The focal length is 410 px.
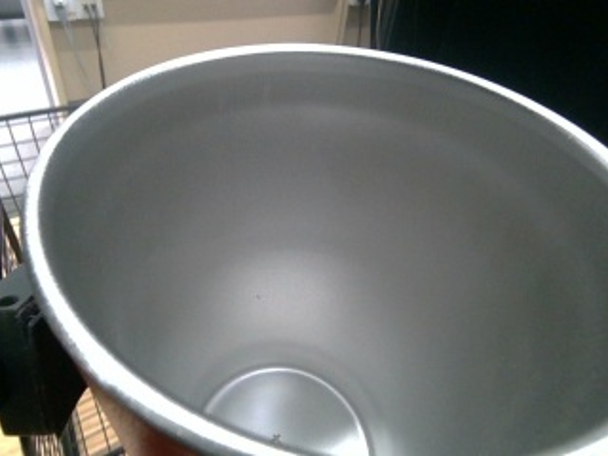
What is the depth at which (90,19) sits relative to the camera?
1.358 meters

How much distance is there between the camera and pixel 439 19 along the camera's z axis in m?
1.400

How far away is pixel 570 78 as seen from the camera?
41.16 inches

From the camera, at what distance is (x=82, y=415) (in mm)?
270

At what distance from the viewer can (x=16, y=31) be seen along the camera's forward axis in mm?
2659

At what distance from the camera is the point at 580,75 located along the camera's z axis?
3.344ft

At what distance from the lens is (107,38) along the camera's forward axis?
1.412m

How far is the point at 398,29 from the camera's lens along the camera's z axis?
55.57 inches

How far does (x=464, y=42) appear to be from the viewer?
1379 mm
